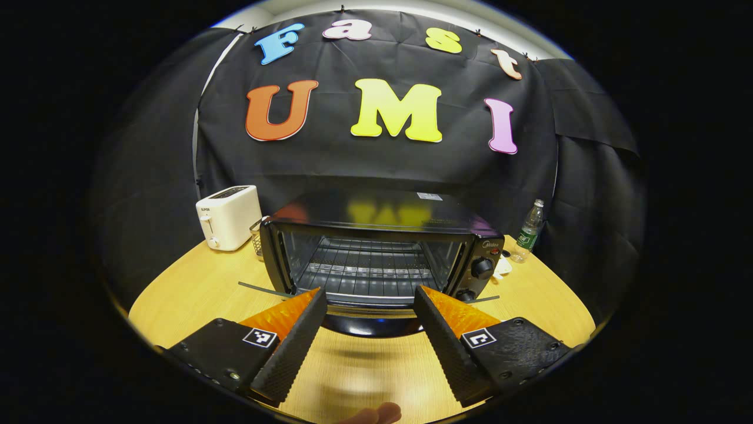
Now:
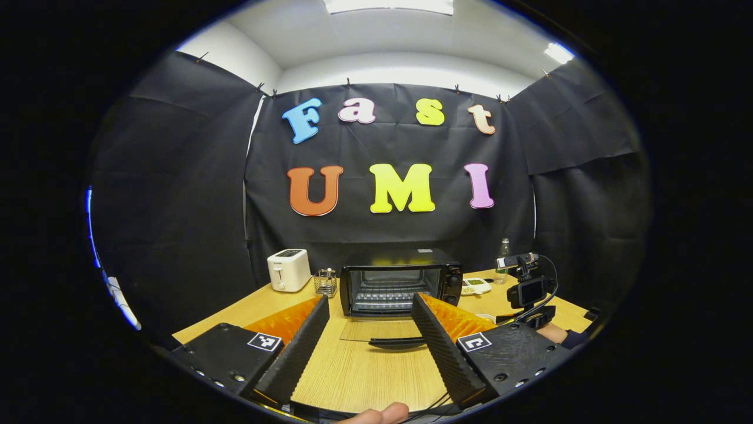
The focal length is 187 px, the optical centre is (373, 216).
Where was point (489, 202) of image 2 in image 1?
[512, 148]
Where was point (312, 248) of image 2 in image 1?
[268, 183]
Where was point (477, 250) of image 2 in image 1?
[487, 206]
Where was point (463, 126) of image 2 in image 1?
[485, 62]
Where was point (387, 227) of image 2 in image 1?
[374, 157]
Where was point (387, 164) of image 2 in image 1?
[380, 79]
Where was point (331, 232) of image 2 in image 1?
[295, 162]
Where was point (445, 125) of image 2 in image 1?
[462, 55]
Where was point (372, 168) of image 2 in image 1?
[358, 83]
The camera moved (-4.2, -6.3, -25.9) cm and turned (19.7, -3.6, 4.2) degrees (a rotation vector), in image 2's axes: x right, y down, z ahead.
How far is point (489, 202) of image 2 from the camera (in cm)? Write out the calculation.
Same point in image 1: (512, 148)
Lens distortion: too large to triangulate
Depth ≈ 86.7 cm
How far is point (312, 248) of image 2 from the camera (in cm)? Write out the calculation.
Same point in image 1: (268, 183)
Lens distortion: too large to triangulate
Depth ≈ 89.5 cm
